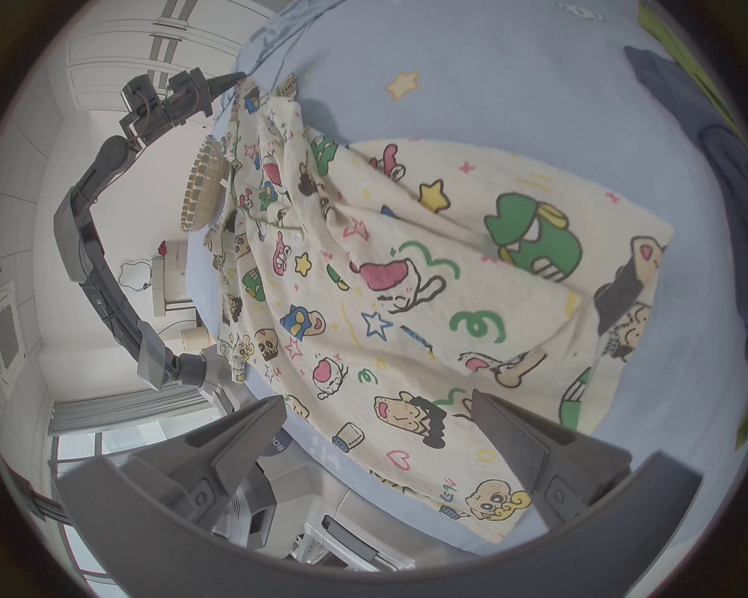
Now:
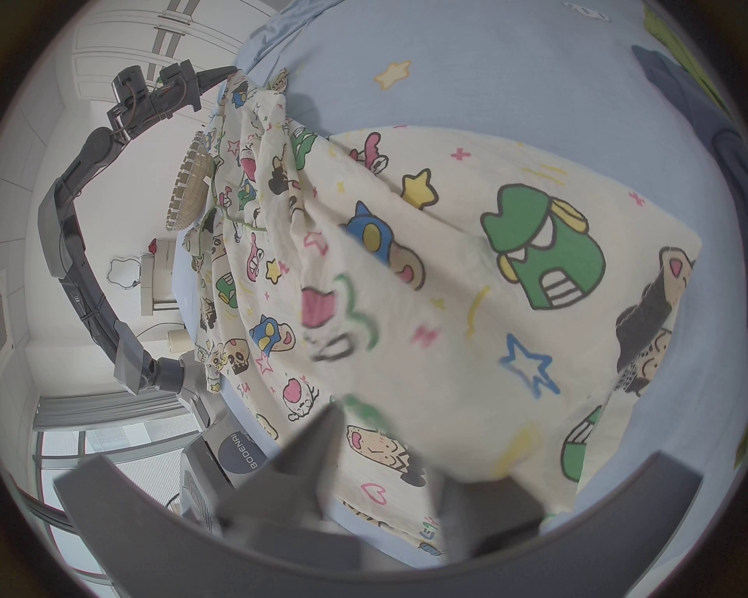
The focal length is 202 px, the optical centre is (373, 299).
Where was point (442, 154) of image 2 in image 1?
[451, 167]
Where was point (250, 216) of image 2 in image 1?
[274, 216]
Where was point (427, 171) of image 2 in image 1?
[440, 181]
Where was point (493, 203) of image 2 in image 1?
[492, 207]
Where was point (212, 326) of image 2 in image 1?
[236, 320]
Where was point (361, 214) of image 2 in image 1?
[386, 216]
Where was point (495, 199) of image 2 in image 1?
[494, 205]
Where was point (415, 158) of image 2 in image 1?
[428, 169]
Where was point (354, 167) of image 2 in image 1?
[376, 176]
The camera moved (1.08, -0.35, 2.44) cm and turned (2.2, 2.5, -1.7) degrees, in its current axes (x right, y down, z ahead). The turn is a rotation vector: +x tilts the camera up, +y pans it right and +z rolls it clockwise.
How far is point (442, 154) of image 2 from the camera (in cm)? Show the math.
Match in image 1: (451, 167)
Lens distortion: too large to triangulate
Depth by eye ≈ 7.7 cm
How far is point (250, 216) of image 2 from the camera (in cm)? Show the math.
Match in image 1: (274, 216)
Lens distortion: too large to triangulate
Depth by eye ≈ 19.9 cm
